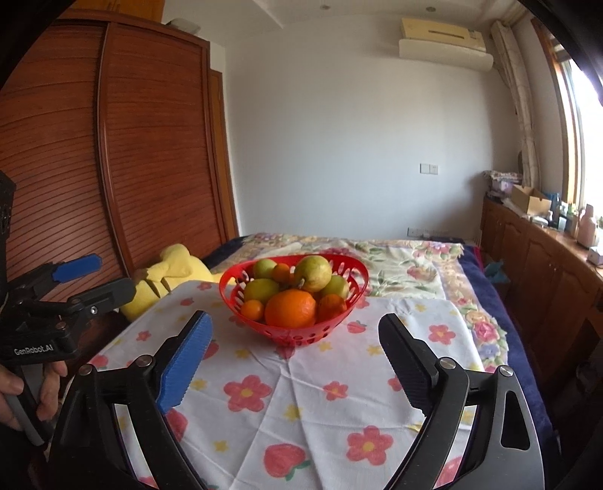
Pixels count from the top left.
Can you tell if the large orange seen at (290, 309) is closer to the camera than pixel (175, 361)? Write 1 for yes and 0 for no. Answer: 0
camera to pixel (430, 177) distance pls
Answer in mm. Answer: 1703
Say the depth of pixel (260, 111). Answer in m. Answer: 1.935
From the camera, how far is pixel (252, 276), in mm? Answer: 449
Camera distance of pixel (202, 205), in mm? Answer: 1211
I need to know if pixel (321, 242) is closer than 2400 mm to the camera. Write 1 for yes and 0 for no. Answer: 1
